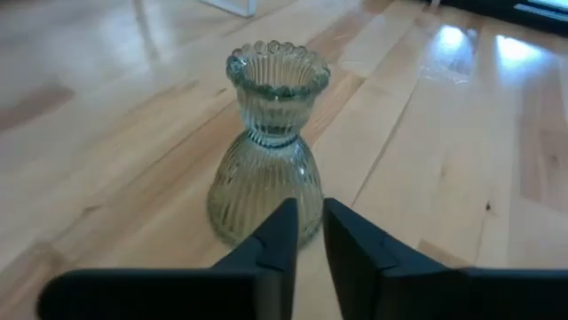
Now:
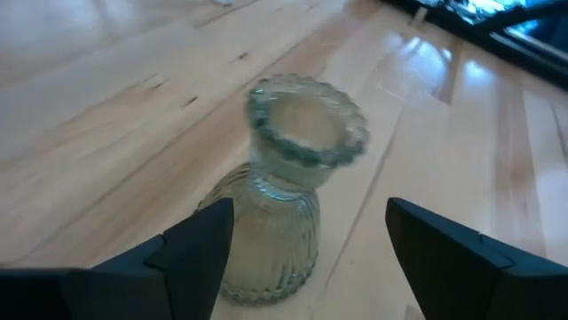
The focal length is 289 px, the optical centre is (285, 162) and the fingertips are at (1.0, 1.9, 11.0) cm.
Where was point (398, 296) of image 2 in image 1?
[412, 232]
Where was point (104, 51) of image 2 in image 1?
[149, 65]
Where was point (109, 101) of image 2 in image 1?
[156, 98]
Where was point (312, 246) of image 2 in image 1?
[316, 190]
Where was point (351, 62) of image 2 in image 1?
[366, 49]
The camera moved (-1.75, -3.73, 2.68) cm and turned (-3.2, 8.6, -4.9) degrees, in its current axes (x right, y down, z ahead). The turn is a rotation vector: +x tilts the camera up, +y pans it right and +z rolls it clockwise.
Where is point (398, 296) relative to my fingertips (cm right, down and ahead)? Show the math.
Same point in image 1: (412, 232)
Lens distortion: small
With the camera's turn undone = (412, 232) rotated by (3.2, -8.6, 4.9) degrees = (357, 220)
Parallax in y = 220 - 296 = -76 px
Pixels from centre = 220 - 162 = 58 px
Depth = (focal length * move down - pixels from centre * move ahead) / parallax = (289 * (-3.73) - 58 * 2.68) / (-76) = (-1077.97 - 155.44) / (-76) = -1233.41 / (-76) = 16.2 cm
Right of the camera = (x - centre x) * depth / focal length = (398 - 285) * 16.2 / 289 = 6.3 cm
Down from the camera = (y - centre y) * depth / focal length = (296 - 162) * 16.2 / 289 = 7.5 cm
From the fingertips = (right, down, depth) - fingertips = (6.3, 7.5, 16.2) - (1.0, 1.9, 11.0) = (5.3, 5.6, 5.2) cm
Between the fingers? no
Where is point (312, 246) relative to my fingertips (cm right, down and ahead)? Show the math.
Same point in image 1: (316, 190)
Lens distortion: small
With the camera's turn undone = (316, 190) rotated by (3.2, -8.6, 4.9) degrees = (271, 174)
Parallax in y = 174 - 246 = -72 px
Pixels from centre = 174 - 162 = 12 px
Depth = (focal length * move down - pixels from centre * move ahead) / parallax = (289 * (-3.73) - 12 * 2.68) / (-72) = (-1077.97 - 32.16) / (-72) = -1110.13 / (-72) = 15.4 cm
Right of the camera = (x - centre x) * depth / focal length = (312 - 285) * 15.4 / 289 = 1.4 cm
Down from the camera = (y - centre y) * depth / focal length = (246 - 162) * 15.4 / 289 = 4.5 cm
From the fingertips = (right, down, depth) - fingertips = (1.4, 4.5, 15.4) - (1.0, 1.9, 11.0) = (0.4, 2.6, 4.4) cm
Between the fingers? no
